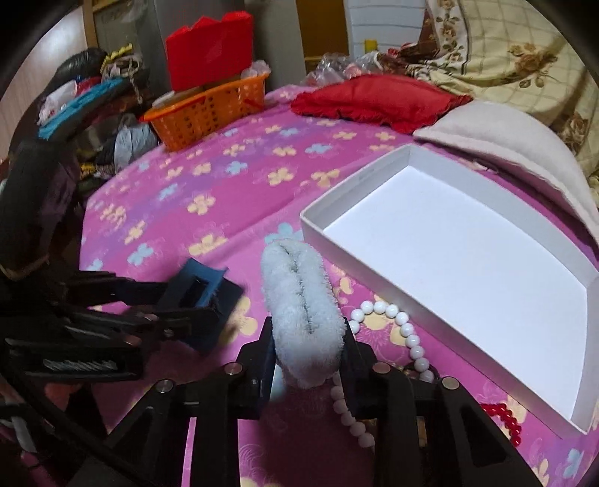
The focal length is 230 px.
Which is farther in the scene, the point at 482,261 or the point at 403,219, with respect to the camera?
the point at 403,219

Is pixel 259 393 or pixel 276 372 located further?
pixel 276 372

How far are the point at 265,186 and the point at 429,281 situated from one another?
21.9cm

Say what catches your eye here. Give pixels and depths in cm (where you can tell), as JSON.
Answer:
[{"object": "fluffy white hair clip", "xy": [300, 304], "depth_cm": 10.3}, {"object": "red bead strand", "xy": [505, 420]}, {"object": "white bead strand", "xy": [408, 333]}, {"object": "red cushion", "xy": [374, 97], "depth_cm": 37.2}, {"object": "orange basket", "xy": [210, 112], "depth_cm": 40.5}, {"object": "shallow white box", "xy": [449, 270], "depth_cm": 17.1}]

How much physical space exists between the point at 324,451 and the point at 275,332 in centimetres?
8.7

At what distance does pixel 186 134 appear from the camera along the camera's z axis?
403mm

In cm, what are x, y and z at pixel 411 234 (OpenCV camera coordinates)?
(10.3, -3.0, 20.0)

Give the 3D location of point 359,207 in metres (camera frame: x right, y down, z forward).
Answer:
(0.060, -0.061, 0.230)

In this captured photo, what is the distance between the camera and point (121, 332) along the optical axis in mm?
82

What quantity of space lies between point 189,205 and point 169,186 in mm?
104

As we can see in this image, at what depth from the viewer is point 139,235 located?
26.1cm

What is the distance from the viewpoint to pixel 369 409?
63 millimetres

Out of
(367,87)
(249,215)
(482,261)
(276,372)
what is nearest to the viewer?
(276,372)

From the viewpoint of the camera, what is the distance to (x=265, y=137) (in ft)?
1.30

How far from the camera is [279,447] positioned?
0.362ft

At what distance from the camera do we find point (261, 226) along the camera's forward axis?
0.739 feet

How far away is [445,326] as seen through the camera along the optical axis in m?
0.12

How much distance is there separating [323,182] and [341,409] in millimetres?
230
